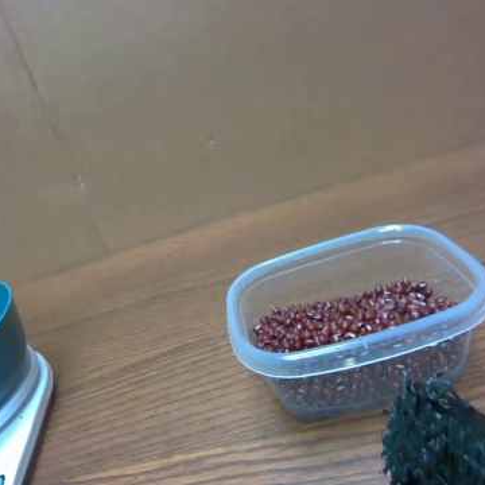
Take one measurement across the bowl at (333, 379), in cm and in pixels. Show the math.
True size ≈ 12.5 cm
Edges: (336, 238), (390, 400)
Apparent size = √((390 − 336)² + (400 − 238)²) = 171 px
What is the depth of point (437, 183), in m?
0.517
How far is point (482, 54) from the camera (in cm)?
54.1
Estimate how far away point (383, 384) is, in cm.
26.5
